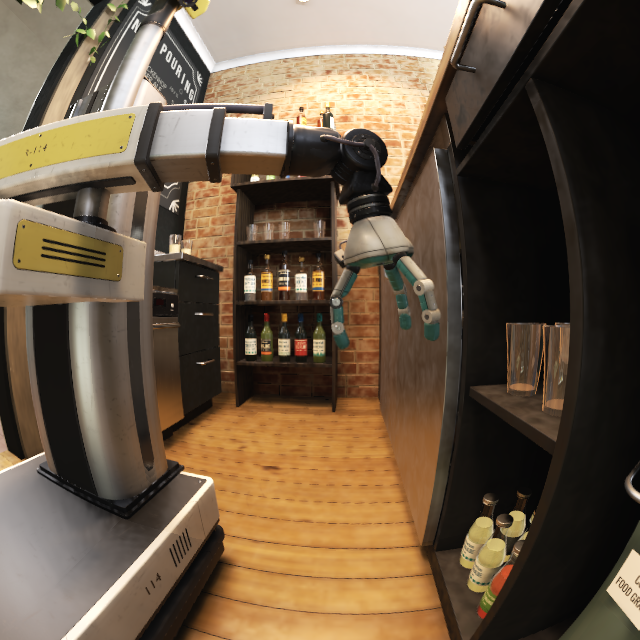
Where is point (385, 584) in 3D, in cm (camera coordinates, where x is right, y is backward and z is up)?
(14.6, -45.5, -58.9)

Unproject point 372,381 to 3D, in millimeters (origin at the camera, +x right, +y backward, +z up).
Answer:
(371, -2022, -434)

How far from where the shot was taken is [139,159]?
255mm

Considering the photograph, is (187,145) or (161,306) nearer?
(187,145)

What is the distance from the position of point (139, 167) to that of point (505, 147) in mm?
514

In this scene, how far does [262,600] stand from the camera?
409mm

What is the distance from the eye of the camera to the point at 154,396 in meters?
0.502

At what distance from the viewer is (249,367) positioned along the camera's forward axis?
2025mm

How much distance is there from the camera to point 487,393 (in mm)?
420

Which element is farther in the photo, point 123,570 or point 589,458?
point 123,570

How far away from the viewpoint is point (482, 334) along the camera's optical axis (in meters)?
0.472

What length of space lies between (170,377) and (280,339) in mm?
764

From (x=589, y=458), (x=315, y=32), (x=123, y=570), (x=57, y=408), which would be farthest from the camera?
(x=315, y=32)

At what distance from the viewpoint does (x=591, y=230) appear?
182 millimetres

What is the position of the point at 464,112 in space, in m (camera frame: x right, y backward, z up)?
(0.228, -0.343, 0.328)

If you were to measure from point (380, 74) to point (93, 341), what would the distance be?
2.887 metres

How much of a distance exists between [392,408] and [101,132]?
1.205 metres

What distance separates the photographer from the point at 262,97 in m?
2.058

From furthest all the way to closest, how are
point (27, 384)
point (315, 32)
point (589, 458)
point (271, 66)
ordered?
1. point (271, 66)
2. point (315, 32)
3. point (27, 384)
4. point (589, 458)

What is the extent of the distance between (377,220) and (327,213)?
5.899 feet

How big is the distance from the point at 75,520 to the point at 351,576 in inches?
22.99

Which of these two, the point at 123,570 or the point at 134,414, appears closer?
the point at 123,570

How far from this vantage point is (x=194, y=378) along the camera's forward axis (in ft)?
4.674
